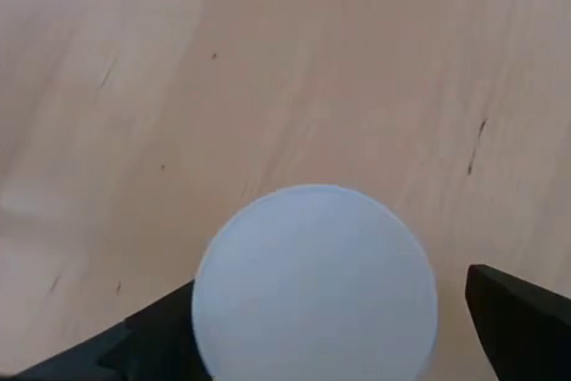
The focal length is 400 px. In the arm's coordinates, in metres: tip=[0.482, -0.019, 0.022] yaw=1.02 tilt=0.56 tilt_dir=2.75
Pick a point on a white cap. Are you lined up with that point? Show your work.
White cap: pixel (315, 306)
Spot straight below the gripper: (357, 288)
Error right in the image ~ -0.007 m
Error up in the image ~ -0.004 m
Image right, in the arm's axes = (cos(yaw), sin(yaw)) = (cos(1.02), sin(1.02)) = (0.523, 0.852)
Image up, in the arm's axes = (-sin(yaw), cos(yaw)) = (-0.852, 0.523)
Move = error right * image right + error up * image up = -0.007 * (0.523, 0.852) + (-0.004) * (-0.852, 0.523) = (0.000, -0.008) m
Target = tip + move = (0.482, -0.019) + (0.000, -0.008) = (0.482, -0.027) m
Length of the move = sqrt(0.000**2 + (-0.008)**2) = 0.008 m
Lined up (within 0.02 m)? 0.008 < 0.02, so yes
